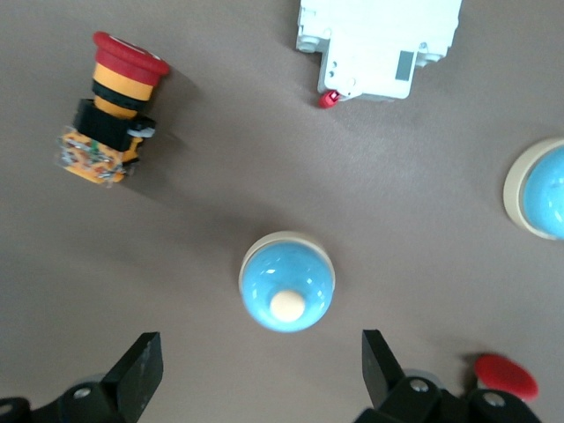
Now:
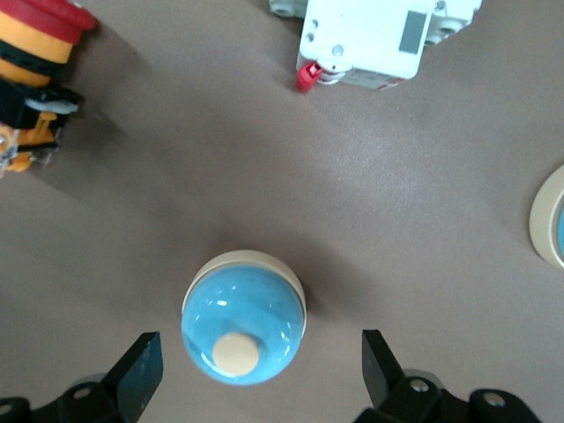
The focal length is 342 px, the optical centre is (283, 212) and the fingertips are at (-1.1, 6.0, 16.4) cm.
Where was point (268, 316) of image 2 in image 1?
[307, 277]
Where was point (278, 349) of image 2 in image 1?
[316, 301]
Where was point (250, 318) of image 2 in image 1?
[295, 280]
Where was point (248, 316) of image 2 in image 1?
[292, 279]
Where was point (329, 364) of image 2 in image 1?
[353, 316]
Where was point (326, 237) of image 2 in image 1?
[346, 217]
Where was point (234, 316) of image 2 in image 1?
[283, 279]
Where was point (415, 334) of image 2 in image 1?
[419, 289]
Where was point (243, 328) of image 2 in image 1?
[290, 287]
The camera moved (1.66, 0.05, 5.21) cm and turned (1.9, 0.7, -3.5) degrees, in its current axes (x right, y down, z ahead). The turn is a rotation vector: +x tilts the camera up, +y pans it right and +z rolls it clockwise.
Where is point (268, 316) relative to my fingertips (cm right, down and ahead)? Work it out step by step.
Match in image 1: (307, 277)
Lens distortion: small
Corrected for the turn = (307, 277) rotated by (-1.9, -0.7, 3.5) degrees = (299, 290)
Disparity in x = 299 - 268 = 31 px
Pixels from centre = 299 - 283 = 16 px
Depth = (focal length * move right - pixels from centre * move ahead) / disparity = (342 * 1.66 - 16 * 5.21) / 31 = (567.72 - 83.36) / 31 = 484.36 / 31 = 15.6 cm
Right of the camera = (x - centre x) * depth / focal length = (268 - 283) * 15.6 / 342 = -0.7 cm
Down from the camera = (y - centre y) * depth / focal length = (316 - 212) * 15.6 / 342 = 4.7 cm
Offset = (right, down, depth) - fingertips = (-0.7, 4.7, 15.6) - (-1.1, 6.0, 16.4) = (0.4, -1.3, -0.8) cm
Between the fingers? maybe
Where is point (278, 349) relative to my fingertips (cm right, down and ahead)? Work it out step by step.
Match in image 1: (316, 301)
Lens distortion: small
Corrected for the turn = (316, 301) rotated by (-1.9, -0.7, 3.5) degrees = (306, 315)
Disparity in y = 315 - 349 = -34 px
Pixels from centre = 315 - 212 = 103 px
Depth = (focal length * move down - pixels from centre * move ahead) / disparity = (342 * 0.05 - 103 * 5.21) / (-34) = (17.1 - 536.63) / (-34) = -519.53 / (-34) = 15.3 cm
Right of the camera = (x - centre x) * depth / focal length = (278 - 283) * 15.3 / 342 = -0.2 cm
Down from the camera = (y - centre y) * depth / focal length = (349 - 212) * 15.3 / 342 = 6.1 cm
Offset = (right, down, depth) - fingertips = (-0.2, 6.1, 15.3) - (-1.1, 6.0, 16.4) = (0.9, 0.1, -1.1) cm
Between the fingers? yes
